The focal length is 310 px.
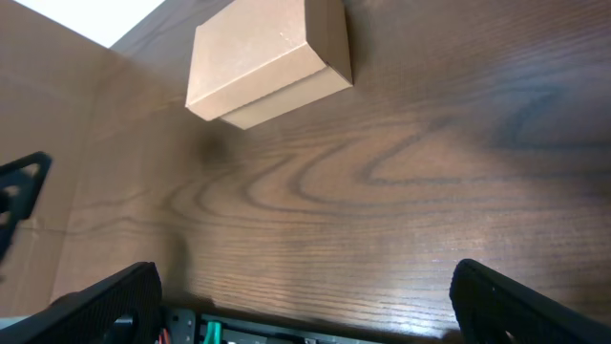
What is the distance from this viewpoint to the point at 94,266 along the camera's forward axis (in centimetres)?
69.9

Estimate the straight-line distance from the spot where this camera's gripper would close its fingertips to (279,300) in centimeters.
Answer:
31.0

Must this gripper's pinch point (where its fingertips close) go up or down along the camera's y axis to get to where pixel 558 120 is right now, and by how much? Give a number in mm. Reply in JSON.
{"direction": "up", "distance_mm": 76}

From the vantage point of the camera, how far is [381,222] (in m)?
0.32

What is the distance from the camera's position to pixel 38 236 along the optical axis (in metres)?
0.81

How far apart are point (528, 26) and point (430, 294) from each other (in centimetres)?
26.3

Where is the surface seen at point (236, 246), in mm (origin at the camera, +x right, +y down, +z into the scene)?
(-95, 107, 441)

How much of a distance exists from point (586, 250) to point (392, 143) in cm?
18.0

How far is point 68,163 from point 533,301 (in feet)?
3.61

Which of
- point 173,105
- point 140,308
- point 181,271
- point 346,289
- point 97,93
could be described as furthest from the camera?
point 97,93

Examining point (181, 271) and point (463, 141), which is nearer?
point (463, 141)

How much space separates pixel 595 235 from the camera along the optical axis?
0.737 feet

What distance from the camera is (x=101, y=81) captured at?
0.97 meters

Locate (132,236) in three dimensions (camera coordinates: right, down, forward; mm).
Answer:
(-347, 134, 626)

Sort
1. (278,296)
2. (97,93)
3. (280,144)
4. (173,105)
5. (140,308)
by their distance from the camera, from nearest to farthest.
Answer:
(140,308), (278,296), (280,144), (173,105), (97,93)

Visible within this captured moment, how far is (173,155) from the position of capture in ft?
1.98

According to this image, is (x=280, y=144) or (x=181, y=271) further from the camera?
(x=181, y=271)

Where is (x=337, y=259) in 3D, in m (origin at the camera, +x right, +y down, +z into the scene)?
(0.039, 0.098, 0.343)

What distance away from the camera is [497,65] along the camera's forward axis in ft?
0.95

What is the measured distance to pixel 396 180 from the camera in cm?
32.4

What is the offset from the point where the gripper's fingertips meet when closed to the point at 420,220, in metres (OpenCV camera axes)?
(0.115, 0.013, 0.206)

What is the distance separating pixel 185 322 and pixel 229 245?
119mm

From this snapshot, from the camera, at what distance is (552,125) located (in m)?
0.26

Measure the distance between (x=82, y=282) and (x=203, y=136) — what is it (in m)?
0.49

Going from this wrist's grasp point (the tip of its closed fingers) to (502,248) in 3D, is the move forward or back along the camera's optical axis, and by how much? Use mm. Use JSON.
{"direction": "forward", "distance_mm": 161}

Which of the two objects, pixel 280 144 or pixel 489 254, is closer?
pixel 489 254

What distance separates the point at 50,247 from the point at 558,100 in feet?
3.58
